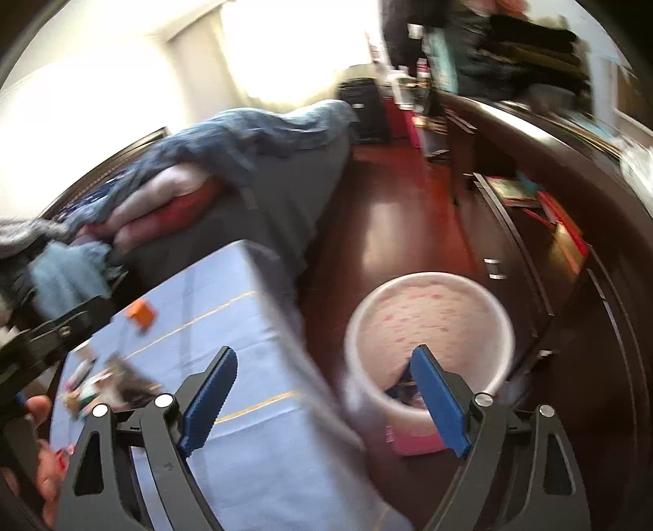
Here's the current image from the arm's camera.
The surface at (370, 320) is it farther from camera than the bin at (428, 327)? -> No
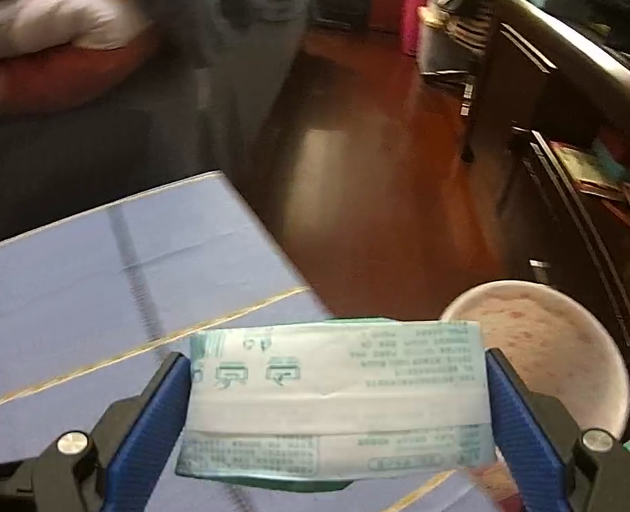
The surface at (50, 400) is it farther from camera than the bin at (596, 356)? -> No
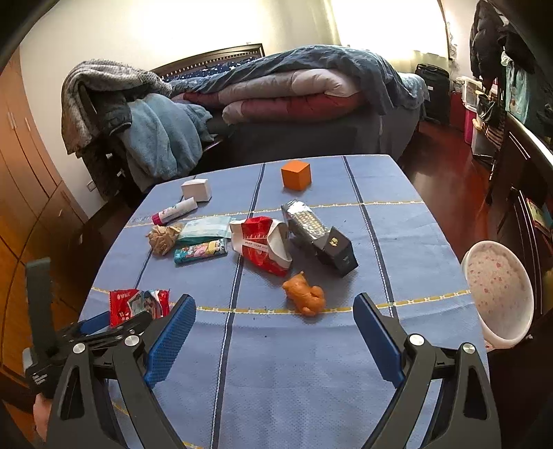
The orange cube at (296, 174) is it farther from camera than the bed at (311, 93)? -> No
